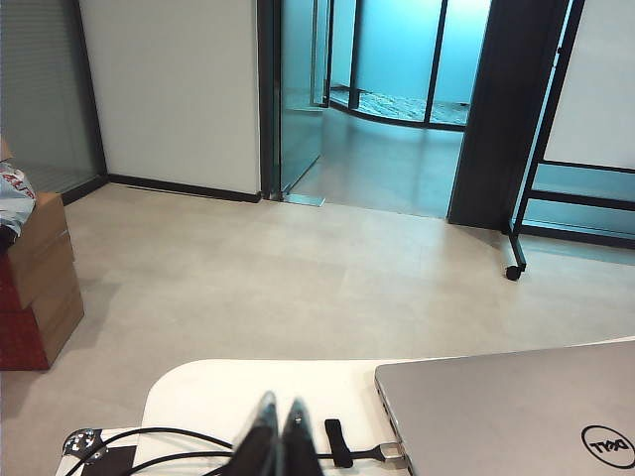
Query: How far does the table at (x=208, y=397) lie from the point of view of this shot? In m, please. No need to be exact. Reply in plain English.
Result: Around 0.4 m.
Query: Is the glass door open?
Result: Yes, the glass door is open.
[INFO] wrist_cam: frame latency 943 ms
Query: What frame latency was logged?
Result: The logged frame latency was 943 ms.
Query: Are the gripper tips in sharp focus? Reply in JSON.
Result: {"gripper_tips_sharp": false}
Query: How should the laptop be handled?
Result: Unplug the cable, then lift gently.
